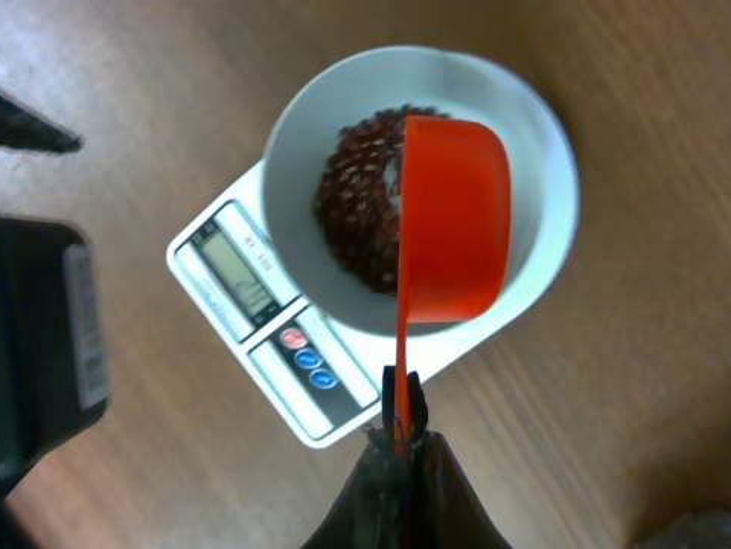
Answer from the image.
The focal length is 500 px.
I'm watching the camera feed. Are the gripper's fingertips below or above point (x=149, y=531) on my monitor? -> above
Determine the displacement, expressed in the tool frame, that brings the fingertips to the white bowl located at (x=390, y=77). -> left 1.2 cm, up 6.0 cm, forward 16.0 cm
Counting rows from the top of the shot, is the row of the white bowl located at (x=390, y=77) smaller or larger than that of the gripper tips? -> smaller
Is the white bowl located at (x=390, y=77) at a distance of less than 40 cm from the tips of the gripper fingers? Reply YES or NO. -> YES
